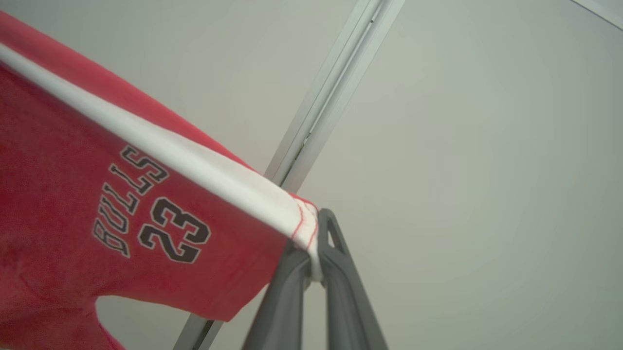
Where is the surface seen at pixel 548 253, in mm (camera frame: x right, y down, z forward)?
(446, 111, 432)

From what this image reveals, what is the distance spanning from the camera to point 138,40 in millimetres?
491

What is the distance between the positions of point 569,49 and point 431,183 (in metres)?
0.339

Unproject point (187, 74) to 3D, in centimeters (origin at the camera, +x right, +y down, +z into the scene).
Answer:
(-25.5, -24.7, 48.7)

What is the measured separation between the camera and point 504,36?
0.407 metres

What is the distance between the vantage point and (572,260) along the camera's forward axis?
0.427 metres

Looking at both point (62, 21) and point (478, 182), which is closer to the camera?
point (478, 182)

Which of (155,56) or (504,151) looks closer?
(504,151)

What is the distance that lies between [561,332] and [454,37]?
0.602 metres

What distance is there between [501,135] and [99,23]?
85.0cm

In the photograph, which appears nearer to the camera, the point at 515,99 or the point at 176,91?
the point at 515,99

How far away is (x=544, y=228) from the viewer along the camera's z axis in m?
0.427

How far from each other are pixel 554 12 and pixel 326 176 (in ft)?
1.640

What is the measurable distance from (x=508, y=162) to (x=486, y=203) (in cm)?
8.2

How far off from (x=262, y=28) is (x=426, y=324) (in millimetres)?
670

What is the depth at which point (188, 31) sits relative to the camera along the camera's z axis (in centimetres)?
48.1

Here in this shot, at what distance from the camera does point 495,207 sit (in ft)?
1.425

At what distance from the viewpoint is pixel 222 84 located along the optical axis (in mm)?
482

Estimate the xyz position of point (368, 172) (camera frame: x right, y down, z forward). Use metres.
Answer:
(0.110, -0.042, 0.457)

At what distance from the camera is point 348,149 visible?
0.457 metres

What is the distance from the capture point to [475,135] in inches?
16.74
